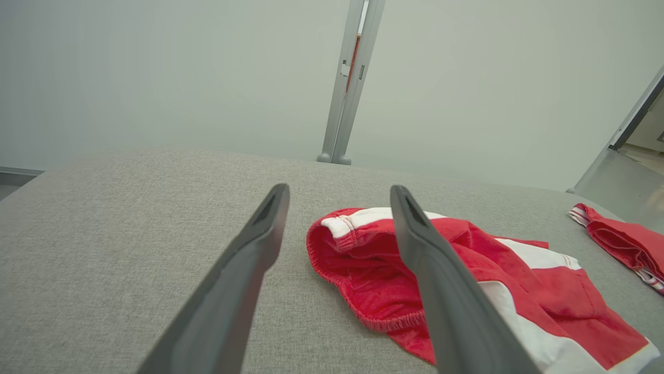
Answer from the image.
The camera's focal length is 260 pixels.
Between the garment at (x=384, y=280) and point (x=170, y=129), the lens is nearest to the garment at (x=384, y=280).
The distance from the camera to point (x=346, y=22) is 591 mm.
Of point (x=473, y=176) and point (x=337, y=127), the one in front from the camera's view is point (x=337, y=127).
The camera is separated from point (x=531, y=57) by 684 mm.
The distance from the camera to point (x=413, y=124) comes out to 749 mm.
Measured from the camera, point (x=270, y=326) is 191 mm away.
